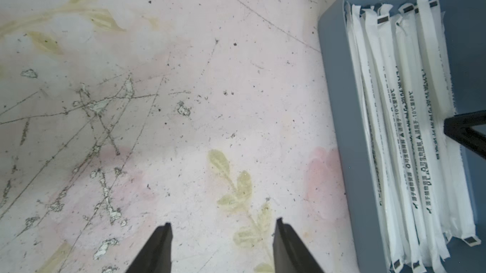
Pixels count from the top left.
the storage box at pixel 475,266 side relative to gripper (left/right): Right.
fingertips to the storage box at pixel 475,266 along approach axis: 8 centimetres.
